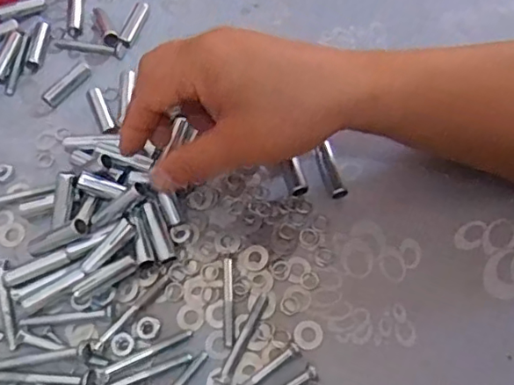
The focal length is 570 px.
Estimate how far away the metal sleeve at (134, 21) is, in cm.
44.8
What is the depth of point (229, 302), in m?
0.336
